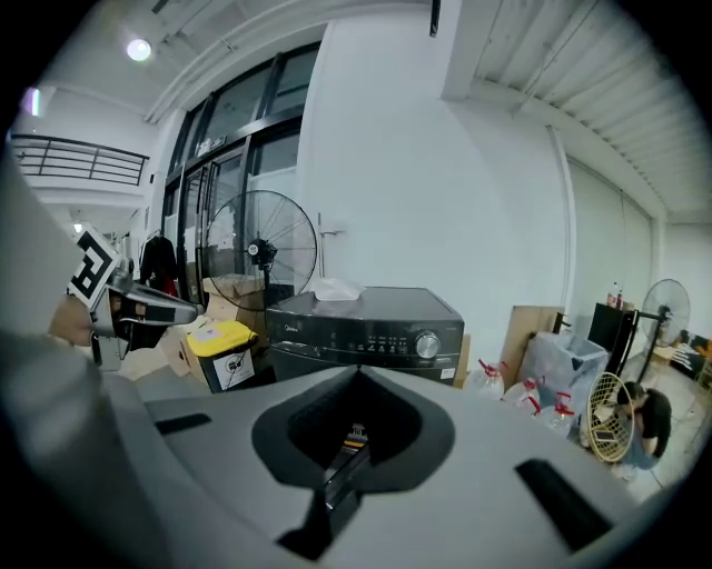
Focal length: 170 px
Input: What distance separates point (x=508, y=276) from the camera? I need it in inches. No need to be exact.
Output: 39
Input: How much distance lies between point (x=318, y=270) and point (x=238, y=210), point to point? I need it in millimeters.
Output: 1431
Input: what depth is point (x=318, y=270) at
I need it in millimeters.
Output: 1227
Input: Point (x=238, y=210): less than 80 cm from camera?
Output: nope
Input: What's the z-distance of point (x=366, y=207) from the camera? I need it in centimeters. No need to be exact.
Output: 113
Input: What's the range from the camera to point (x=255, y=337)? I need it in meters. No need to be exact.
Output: 0.94
